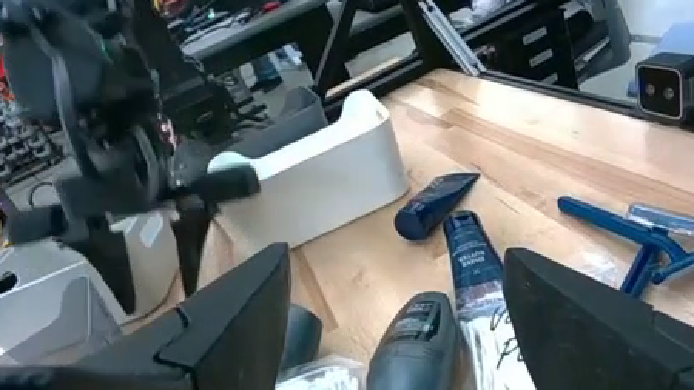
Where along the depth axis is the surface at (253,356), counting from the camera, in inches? Approximately 3.2in
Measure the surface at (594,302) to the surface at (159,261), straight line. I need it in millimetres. Approximately 478mm
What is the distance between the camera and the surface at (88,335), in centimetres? Approximately 43.9cm
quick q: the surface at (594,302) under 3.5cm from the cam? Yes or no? No
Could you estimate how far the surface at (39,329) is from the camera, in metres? Approximately 0.457m
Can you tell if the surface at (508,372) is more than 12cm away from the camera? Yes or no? Yes
